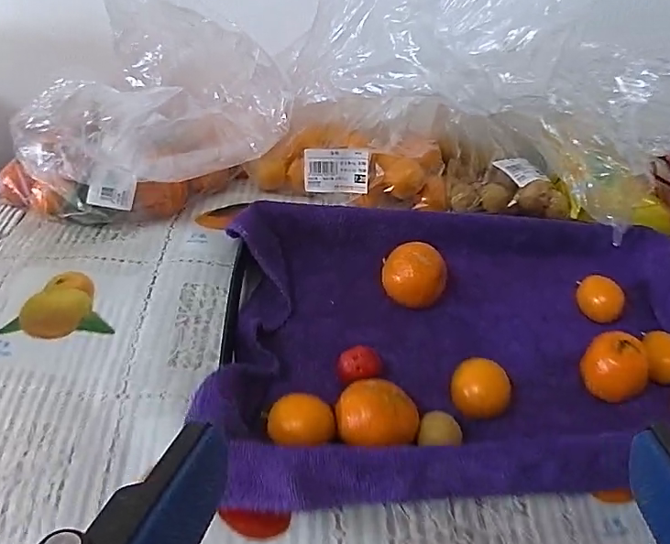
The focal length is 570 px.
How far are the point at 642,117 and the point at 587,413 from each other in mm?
182

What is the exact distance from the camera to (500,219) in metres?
0.416

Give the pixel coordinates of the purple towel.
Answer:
(513, 364)

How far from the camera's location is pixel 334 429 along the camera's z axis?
275 millimetres

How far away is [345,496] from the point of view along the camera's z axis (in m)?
0.254

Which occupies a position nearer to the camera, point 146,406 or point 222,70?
point 146,406

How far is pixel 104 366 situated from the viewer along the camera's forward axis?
322mm

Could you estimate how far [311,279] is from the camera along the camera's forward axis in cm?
39.0

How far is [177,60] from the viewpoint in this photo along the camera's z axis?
34.0cm

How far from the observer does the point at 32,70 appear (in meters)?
0.514

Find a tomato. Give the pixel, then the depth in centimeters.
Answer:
(359, 364), 30.7 centimeters

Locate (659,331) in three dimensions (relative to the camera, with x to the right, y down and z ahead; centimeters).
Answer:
(21.7, 4.1, 33.4)

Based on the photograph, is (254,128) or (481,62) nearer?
(481,62)

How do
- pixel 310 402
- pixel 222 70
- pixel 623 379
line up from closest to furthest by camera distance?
pixel 310 402, pixel 623 379, pixel 222 70

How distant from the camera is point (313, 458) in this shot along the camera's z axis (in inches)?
9.72

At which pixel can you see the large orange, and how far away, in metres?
[378,412], 0.270 metres

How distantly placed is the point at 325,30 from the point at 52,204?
0.817 feet

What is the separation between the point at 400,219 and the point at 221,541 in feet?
0.842

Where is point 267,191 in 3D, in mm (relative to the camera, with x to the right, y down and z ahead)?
(-59, -68, 482)

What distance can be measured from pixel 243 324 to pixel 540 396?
0.596ft
